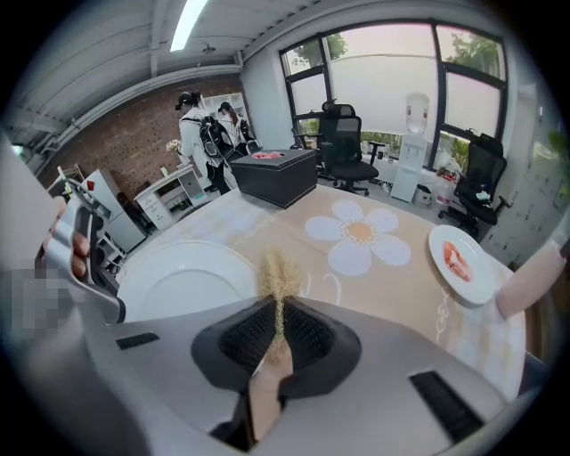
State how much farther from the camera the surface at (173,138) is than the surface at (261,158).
162.3 cm.
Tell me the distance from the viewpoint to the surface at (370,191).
166.4 cm.
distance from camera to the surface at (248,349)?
6.5 cm.
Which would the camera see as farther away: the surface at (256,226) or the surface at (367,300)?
The surface at (256,226).
